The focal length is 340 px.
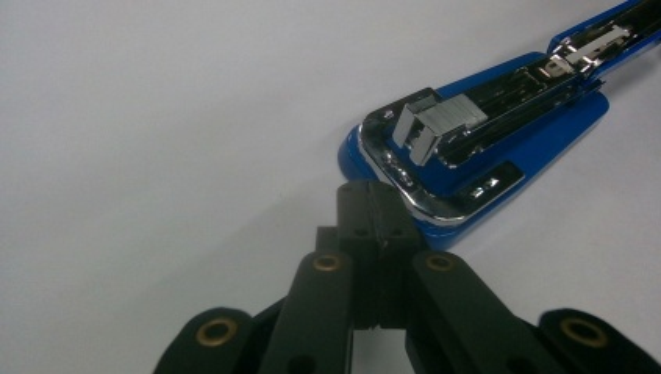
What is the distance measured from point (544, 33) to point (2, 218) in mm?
275

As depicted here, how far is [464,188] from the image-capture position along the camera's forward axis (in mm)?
116

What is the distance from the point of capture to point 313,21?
7.12 inches

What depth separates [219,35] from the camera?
16.5 centimetres

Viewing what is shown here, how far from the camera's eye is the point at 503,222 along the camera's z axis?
131 mm

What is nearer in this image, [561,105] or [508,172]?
[508,172]

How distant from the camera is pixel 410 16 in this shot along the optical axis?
0.196 meters

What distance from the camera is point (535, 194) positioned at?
0.140 m

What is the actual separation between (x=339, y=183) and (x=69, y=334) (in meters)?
0.094

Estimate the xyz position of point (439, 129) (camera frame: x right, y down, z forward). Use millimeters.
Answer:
(32, -17, 100)

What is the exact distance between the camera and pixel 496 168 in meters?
0.123

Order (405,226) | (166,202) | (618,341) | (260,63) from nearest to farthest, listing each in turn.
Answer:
1. (618,341)
2. (405,226)
3. (166,202)
4. (260,63)

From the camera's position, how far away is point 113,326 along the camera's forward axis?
0.314 feet

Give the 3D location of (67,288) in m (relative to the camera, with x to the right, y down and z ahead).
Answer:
(-0.077, 0.030, 0.099)

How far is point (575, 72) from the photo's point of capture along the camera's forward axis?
0.453ft

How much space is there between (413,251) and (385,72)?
0.386 feet

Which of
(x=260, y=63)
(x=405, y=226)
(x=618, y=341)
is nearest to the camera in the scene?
(x=618, y=341)

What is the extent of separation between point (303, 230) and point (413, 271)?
0.057m

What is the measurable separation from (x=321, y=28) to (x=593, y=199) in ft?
0.496

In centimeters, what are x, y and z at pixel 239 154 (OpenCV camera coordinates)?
(-3.5, -1.3, 13.1)

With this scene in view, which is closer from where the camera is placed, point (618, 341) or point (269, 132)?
point (618, 341)

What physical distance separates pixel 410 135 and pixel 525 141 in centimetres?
6.6

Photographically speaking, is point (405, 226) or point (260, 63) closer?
point (405, 226)
